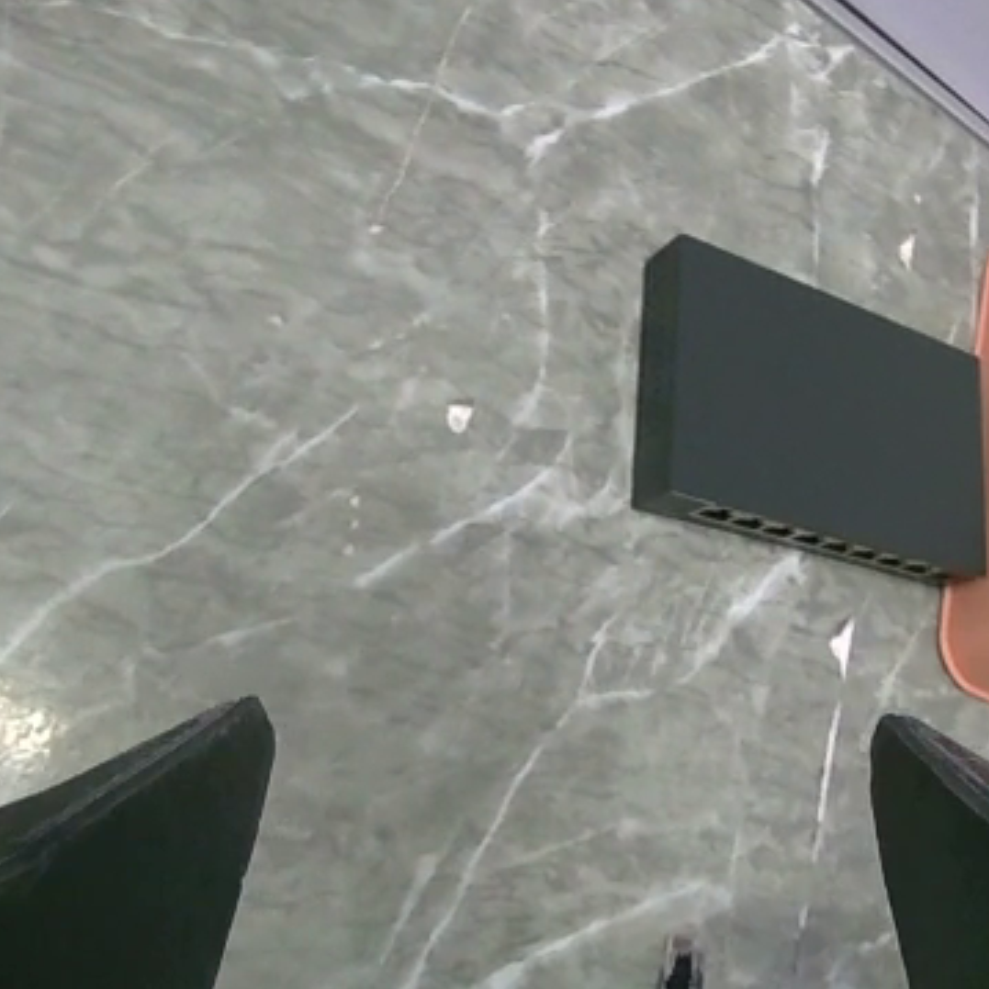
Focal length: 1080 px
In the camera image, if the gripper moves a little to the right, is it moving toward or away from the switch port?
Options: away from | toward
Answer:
toward
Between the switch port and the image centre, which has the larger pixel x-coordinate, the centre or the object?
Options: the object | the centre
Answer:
the object
